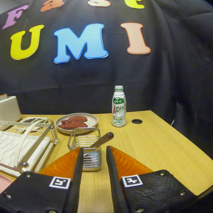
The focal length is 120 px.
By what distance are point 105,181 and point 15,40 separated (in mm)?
1069

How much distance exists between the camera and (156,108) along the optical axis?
2.518 feet

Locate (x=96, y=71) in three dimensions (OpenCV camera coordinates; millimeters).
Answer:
(-55, -238, 662)

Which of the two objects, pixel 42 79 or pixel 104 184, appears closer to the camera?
pixel 104 184

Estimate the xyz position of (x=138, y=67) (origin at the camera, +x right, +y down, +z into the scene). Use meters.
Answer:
(0.210, -0.284, 0.675)

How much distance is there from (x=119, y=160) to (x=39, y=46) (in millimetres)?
840

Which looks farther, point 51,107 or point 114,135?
point 51,107

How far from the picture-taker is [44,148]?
31.1cm

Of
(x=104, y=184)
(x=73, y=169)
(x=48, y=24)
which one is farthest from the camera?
(x=48, y=24)

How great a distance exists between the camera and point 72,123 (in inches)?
20.92

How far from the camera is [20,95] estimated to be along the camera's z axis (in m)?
0.640

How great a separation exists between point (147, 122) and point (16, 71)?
0.921m

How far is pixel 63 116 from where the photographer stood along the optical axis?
585 millimetres

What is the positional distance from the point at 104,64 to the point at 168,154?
24.37 inches

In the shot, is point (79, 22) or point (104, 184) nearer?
point (104, 184)

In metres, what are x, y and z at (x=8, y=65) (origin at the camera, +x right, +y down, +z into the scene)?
(-0.716, -0.352, 0.566)

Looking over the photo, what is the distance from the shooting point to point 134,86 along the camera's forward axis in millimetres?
706

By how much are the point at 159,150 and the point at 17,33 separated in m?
1.182

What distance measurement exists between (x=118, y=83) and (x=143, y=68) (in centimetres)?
20.6

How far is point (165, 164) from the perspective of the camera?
0.806ft

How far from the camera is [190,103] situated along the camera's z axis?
63.0cm

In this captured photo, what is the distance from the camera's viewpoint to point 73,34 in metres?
0.581

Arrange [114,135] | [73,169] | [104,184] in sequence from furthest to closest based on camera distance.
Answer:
[114,135]
[104,184]
[73,169]
